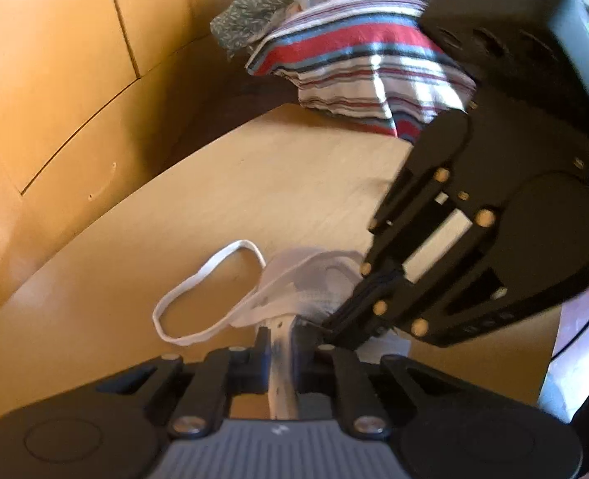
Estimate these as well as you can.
<question>depth from camera for the point at (x=242, y=167)
Tell me briefly.</question>
<answer>Maybe 0.412 m.</answer>
<question>Need the closer of the point at (x=302, y=157) and the point at (x=111, y=221) to the camera. Answer in a sentence.</question>
<answer>The point at (x=111, y=221) is the nearer one.</answer>
<question>Out of the point at (x=259, y=262) and the point at (x=89, y=32), which one is the farther away? Tell me briefly.</question>
<answer>The point at (x=89, y=32), I'd say.</answer>
<question>what is distance of the point at (x=319, y=445) to the camera
Tell me briefly.</question>
<answer>0.054 m or so.</answer>
<question>What distance separates the point at (x=345, y=260) from the camera? Answer in a sentence.</question>
<answer>It's roughly 0.205 m from the lens.</answer>
